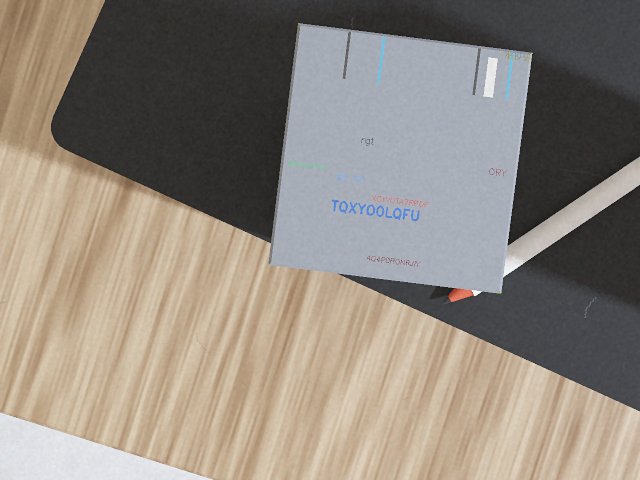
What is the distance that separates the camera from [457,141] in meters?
0.310

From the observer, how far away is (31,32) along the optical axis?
50.6 centimetres

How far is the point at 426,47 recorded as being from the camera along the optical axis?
0.309 m

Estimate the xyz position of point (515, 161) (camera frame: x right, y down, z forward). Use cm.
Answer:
(5.8, -2.3, 31.0)

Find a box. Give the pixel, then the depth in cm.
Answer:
(399, 158), 31.0 cm

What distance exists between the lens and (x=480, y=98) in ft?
1.015

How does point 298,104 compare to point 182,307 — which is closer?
point 298,104

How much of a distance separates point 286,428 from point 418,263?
224 millimetres

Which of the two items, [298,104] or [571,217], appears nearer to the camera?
[298,104]

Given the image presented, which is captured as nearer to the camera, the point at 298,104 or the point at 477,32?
the point at 298,104

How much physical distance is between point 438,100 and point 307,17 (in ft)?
0.696

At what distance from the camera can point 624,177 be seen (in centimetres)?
49.9

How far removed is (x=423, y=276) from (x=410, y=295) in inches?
7.92

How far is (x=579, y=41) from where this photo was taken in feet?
1.666

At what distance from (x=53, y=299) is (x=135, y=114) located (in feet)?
0.324

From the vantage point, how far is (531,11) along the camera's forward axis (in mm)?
507

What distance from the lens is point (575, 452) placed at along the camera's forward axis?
0.514 meters

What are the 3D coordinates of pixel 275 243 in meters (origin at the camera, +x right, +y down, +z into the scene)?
(-0.013, 0.001, 0.310)
